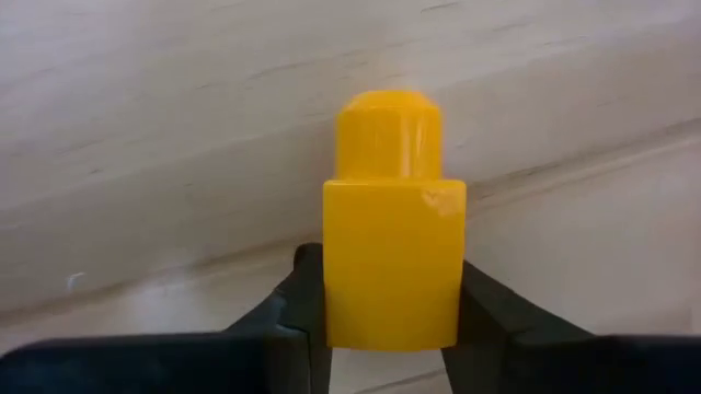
the yellow block at pixel (392,207) longest visible dimension	5.9 cm.
width (the yellow block at pixel (392,207))	3.1 cm.
